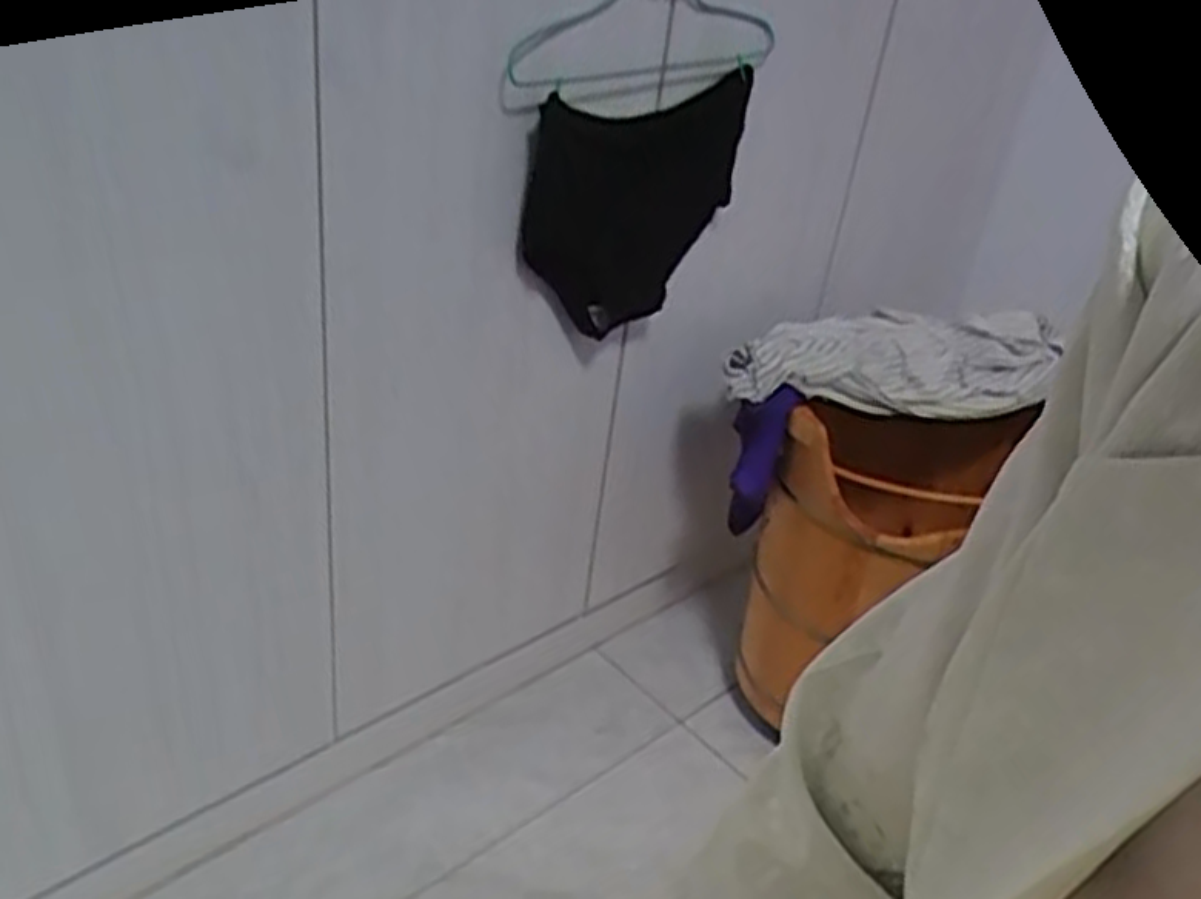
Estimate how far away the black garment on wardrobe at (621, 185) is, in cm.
103.1
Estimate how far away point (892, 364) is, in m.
1.16
